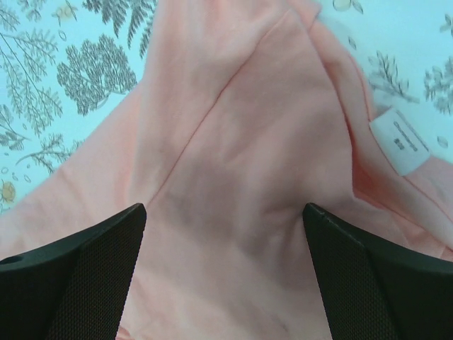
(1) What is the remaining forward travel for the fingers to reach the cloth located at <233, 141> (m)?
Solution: Roughly 0.032 meters.
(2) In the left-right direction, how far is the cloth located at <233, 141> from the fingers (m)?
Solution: Around 0.005 meters right.
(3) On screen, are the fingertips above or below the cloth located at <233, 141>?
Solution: In the photo, the fingertips are below the cloth located at <233, 141>.
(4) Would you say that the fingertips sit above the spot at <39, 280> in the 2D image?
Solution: Yes.
